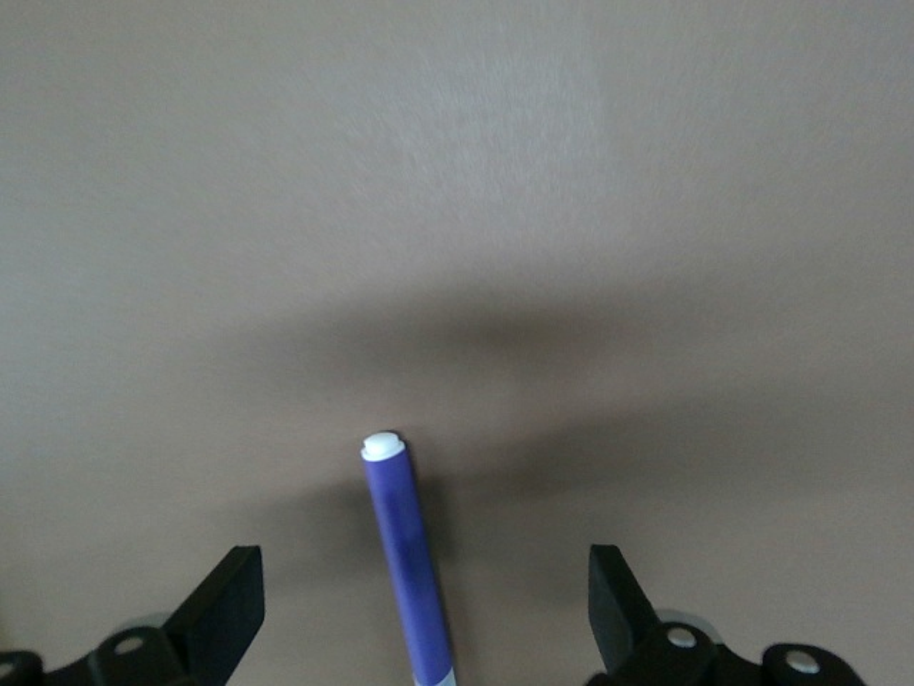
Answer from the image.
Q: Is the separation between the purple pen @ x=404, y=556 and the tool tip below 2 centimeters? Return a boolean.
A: false
